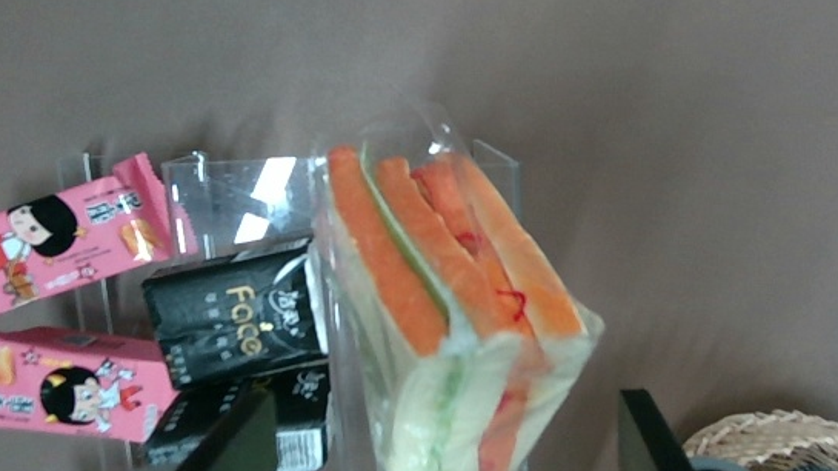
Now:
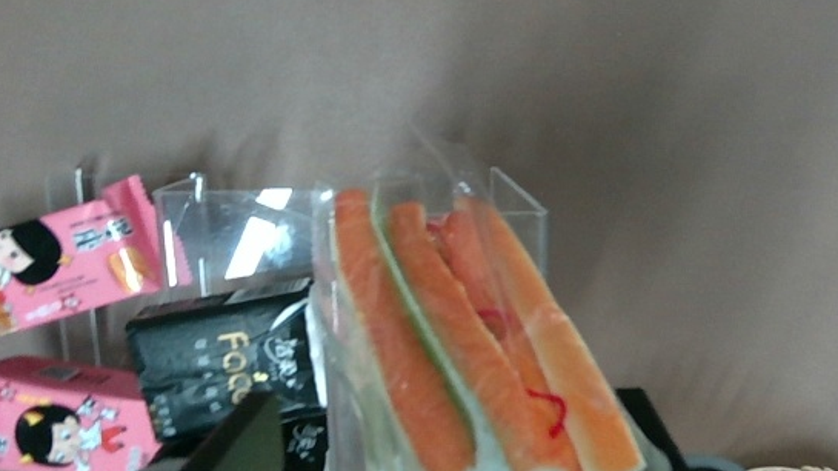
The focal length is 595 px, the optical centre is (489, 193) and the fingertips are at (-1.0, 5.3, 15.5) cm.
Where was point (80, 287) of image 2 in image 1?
[95, 257]
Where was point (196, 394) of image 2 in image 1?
[208, 344]
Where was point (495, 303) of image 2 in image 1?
[469, 230]
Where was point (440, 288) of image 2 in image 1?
[421, 217]
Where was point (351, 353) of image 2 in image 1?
[345, 271]
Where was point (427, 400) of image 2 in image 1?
[410, 295]
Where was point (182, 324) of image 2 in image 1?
[193, 280]
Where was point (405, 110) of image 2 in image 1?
[391, 88]
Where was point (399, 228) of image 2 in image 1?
[385, 174]
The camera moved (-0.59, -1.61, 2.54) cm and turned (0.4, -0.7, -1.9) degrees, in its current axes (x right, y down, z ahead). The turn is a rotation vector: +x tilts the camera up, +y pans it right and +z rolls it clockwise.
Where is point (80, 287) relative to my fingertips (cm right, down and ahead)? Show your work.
In image 1: (95, 257)
Lens distortion: small
With the camera's turn undone = (95, 257) rotated by (-0.4, 0.7, 1.9) degrees = (103, 248)
Shift in y = 248 - 287 = -39 px
Pixels from centre = 248 - 193 = 55 px
Depth = (focal length × move down - pixels from centre × move ahead) / shift = (595 × (-1.61) - 55 × 2.54) / (-39) = (-957.95 - 139.7) / (-39) = -1097.65 / (-39) = 28.1 cm
Right of the camera ≈ -19.5 cm
Down from the camera ≈ 4.5 cm
Offset = (right, down, depth) - fingertips = (-19.5, 4.5, 28.1) - (-1.0, 5.3, 15.5) = (-18.5, -0.8, 12.6) cm
Would closing now pinch that exact spot? no
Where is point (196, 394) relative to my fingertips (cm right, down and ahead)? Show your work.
In image 1: (208, 344)
Lens distortion: small
With the camera's turn undone = (208, 344) rotated by (-0.4, 0.7, 1.9) degrees = (211, 338)
Shift in y = 338 - 394 = -56 px
Pixels from centre = 338 - 193 = 145 px
Depth = (focal length × move down - pixels from centre × move ahead) / shift = (595 × (-1.61) - 145 × 2.54) / (-56) = (-957.95 - 368.3) / (-56) = -1326.25 / (-56) = 23.7 cm
Right of the camera ≈ -11.8 cm
Down from the camera ≈ 8.2 cm
Offset = (right, down, depth) - fingertips = (-11.8, 8.2, 23.7) - (-1.0, 5.3, 15.5) = (-10.8, 2.9, 8.2) cm
Would closing now pinch that exact spot? no
